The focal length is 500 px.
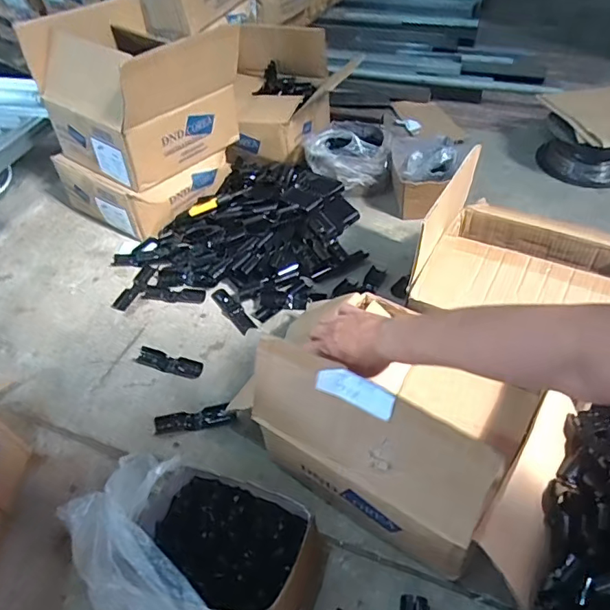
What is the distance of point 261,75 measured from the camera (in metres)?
1.42

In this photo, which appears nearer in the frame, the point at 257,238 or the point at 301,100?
the point at 257,238

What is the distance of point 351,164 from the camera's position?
3.782 feet

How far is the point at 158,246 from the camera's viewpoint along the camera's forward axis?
1.11 metres

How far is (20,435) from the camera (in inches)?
31.99

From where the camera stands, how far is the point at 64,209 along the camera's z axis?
1249mm

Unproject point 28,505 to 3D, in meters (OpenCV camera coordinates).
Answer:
(-0.392, 0.286, 0.720)

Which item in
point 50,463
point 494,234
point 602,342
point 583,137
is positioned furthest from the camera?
point 583,137

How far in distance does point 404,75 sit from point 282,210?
2.645 feet

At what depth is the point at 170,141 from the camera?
104.8cm

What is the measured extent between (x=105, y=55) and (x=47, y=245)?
0.45 metres

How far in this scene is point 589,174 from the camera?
46.73 inches

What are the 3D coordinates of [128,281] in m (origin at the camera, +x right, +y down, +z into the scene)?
(-0.365, -0.048, 1.050)

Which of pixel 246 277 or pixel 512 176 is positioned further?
pixel 512 176

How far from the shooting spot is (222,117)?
1.12 metres

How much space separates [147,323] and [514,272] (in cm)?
66.7

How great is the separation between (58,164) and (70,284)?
288mm

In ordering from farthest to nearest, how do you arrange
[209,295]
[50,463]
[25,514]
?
[209,295] → [50,463] → [25,514]

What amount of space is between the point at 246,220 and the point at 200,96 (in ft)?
0.87

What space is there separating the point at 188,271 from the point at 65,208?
44.1 cm

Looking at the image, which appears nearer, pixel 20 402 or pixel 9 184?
pixel 20 402

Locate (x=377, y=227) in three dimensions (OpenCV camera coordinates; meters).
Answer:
(0.164, -0.174, 1.119)

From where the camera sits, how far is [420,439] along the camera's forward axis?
509 millimetres
